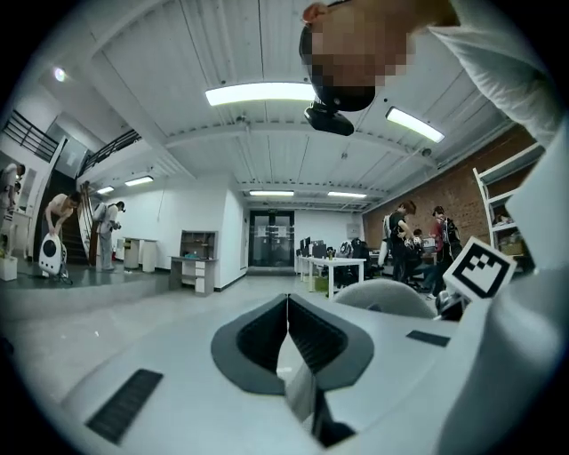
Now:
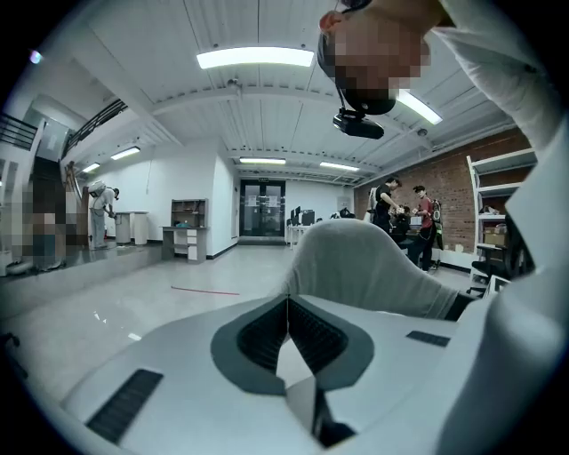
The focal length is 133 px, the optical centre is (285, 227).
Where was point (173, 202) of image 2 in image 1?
[183, 232]
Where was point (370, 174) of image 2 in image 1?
[377, 199]
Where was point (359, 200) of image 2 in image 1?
[369, 225]
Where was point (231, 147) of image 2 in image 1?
[241, 181]
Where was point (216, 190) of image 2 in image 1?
[226, 222]
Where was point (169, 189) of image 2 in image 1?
[179, 219]
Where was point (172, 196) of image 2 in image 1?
[182, 227]
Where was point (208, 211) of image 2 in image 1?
[217, 243]
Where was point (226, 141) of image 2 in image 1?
[236, 175]
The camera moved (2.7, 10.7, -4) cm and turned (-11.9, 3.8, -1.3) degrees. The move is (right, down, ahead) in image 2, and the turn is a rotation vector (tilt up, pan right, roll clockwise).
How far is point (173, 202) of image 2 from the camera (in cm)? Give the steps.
In image 1: (183, 232)
Lens distortion: too large to triangulate
Estimated depth ~ 245.6 cm
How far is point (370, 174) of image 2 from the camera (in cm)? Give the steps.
In image 1: (377, 199)
Lens distortion: too large to triangulate
Estimated depth ~ 419.6 cm
